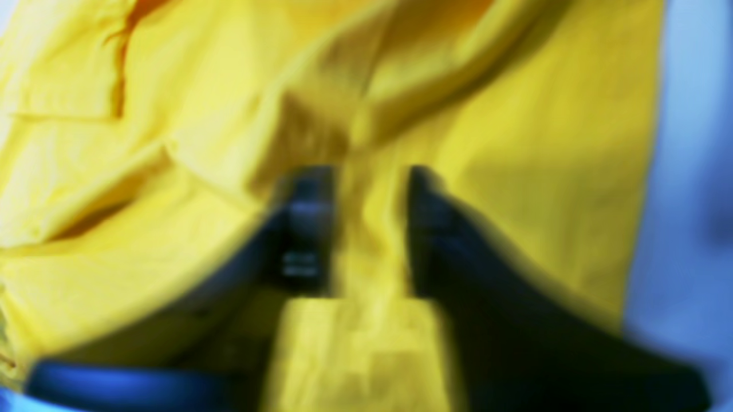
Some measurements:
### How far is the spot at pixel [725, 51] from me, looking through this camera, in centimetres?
About 12 cm from the camera.

